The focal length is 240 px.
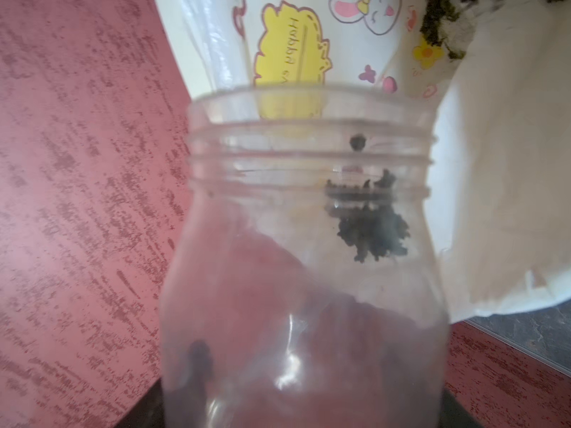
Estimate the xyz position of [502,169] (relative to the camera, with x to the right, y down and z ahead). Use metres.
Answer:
(0.099, -0.019, 0.106)

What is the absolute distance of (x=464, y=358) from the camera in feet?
1.629

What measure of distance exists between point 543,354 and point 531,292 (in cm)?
52.8

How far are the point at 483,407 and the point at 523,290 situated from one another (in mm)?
554

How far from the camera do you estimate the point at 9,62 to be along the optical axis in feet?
0.954

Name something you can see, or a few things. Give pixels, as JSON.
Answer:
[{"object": "small clear see-through plastic jar", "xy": [305, 277]}]

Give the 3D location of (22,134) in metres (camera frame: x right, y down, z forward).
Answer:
(-0.326, -0.093, 0.309)

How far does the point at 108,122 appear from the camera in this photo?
1.162ft

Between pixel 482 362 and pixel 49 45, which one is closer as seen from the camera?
pixel 49 45

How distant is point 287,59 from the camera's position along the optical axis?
0.206 meters

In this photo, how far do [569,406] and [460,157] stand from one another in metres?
0.583

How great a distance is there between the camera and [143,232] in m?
0.413

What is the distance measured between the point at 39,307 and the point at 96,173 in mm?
196

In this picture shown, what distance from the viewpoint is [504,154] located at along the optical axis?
109 millimetres

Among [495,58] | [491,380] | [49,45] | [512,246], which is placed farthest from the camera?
[491,380]

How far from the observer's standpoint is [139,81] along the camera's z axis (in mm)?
364

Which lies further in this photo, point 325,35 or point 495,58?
point 325,35

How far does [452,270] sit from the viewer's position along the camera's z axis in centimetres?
10.2
